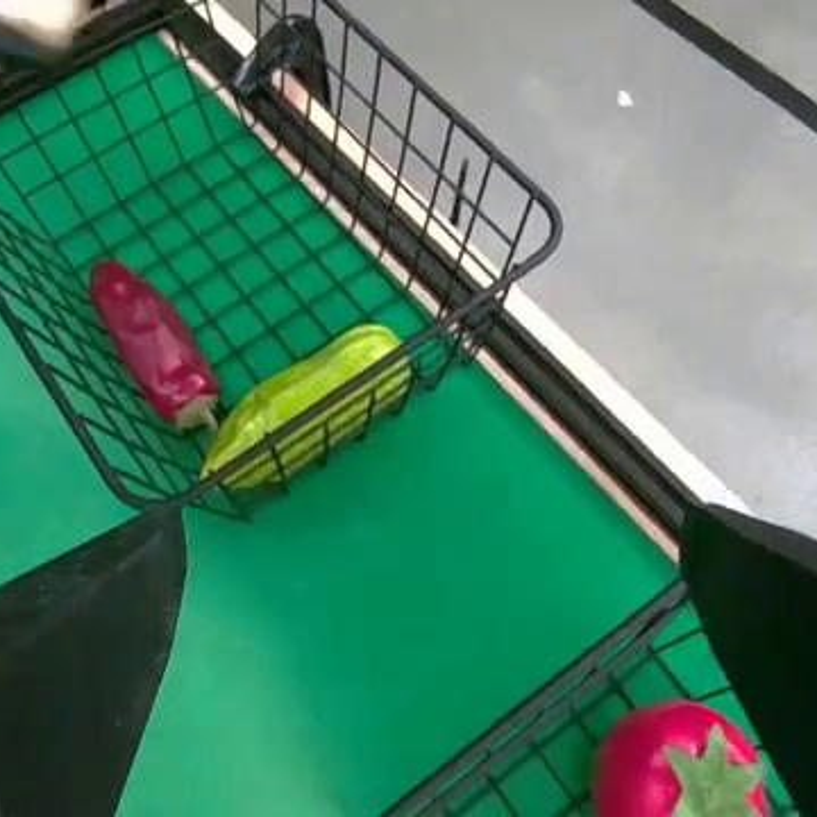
### To bring the red tomato located at x=677, y=768 into the middle of the view after focusing on the red pepper located at x=144, y=321, should I tell the operator to pan left or right?
Right

### Putting the red pepper located at x=144, y=321 into the spot the red tomato located at x=677, y=768 currently occupies means moving it which way in the image, right or left?
Right

